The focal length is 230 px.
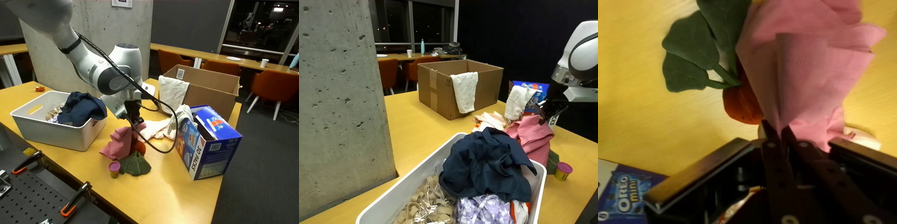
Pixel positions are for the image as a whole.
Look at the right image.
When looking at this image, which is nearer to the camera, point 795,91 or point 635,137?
point 795,91

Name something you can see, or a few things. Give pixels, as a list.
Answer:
- orange plush [743, 104]
- pink shirt [805, 71]

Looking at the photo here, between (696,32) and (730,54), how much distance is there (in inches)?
1.99

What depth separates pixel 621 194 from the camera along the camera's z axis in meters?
0.338

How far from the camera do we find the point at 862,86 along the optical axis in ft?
1.186

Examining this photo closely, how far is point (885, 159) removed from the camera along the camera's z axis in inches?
4.38

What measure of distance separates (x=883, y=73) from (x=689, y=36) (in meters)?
0.290

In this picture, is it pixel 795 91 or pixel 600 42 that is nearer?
pixel 795 91

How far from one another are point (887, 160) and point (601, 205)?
0.355 metres

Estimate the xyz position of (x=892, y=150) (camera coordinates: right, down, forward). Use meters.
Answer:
(0.262, 0.069, 0.426)

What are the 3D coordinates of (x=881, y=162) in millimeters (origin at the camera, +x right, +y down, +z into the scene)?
(61, 23, 107)

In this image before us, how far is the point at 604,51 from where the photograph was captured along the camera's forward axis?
0.304 m

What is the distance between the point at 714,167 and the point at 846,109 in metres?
0.326

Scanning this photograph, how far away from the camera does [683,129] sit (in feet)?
1.207

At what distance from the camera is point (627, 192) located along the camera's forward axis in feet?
1.133

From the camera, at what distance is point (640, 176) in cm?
38.5

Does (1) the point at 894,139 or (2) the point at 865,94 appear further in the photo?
(1) the point at 894,139

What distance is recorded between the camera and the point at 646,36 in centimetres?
29.9
